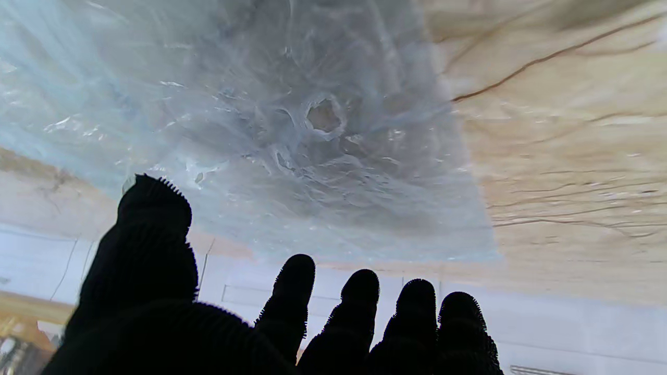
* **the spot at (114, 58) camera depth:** 10.9 centimeters
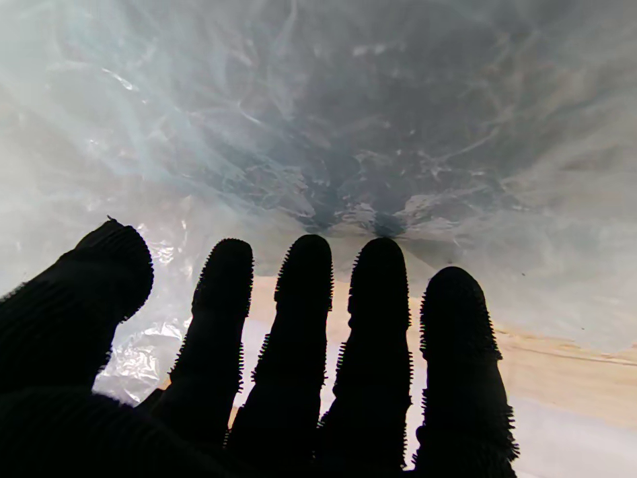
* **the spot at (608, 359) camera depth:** 18.7 centimeters
